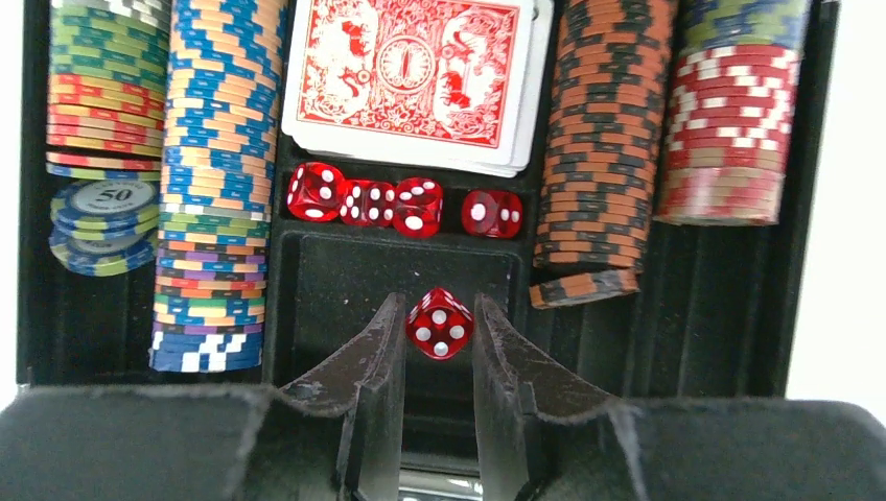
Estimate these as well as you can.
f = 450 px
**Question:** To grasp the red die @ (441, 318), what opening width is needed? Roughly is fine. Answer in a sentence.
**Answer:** In reality, the red die @ (441, 318) is 2 cm wide.

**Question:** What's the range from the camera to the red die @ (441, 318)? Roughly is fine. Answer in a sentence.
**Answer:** The red die @ (441, 318) appears at a camera distance of 14 cm.

